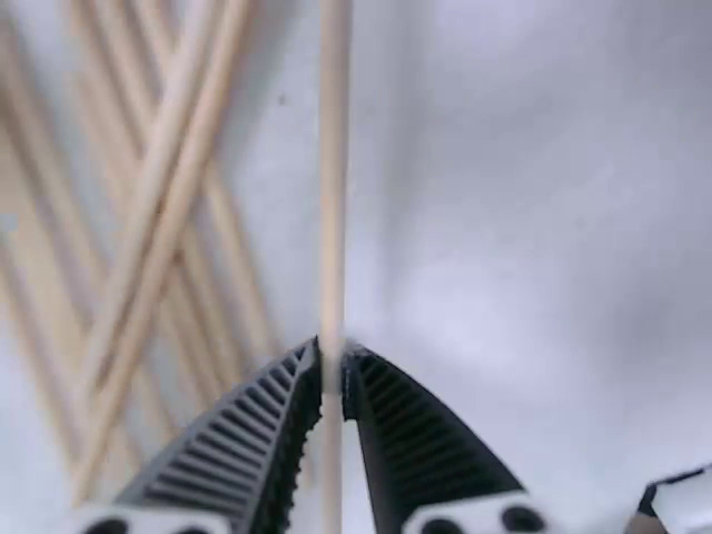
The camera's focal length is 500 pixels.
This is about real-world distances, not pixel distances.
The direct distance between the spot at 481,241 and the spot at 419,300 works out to 2.3 centimeters.
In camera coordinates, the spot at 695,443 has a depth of 15.8 centimeters.
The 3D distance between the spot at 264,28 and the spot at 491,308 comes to 9.2 centimeters.
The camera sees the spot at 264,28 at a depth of 11.3 centimeters.
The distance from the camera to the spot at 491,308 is 14.1 centimeters.
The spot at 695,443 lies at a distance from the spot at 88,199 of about 19.3 centimeters.
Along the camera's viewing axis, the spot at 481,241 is 13.3 centimeters out.
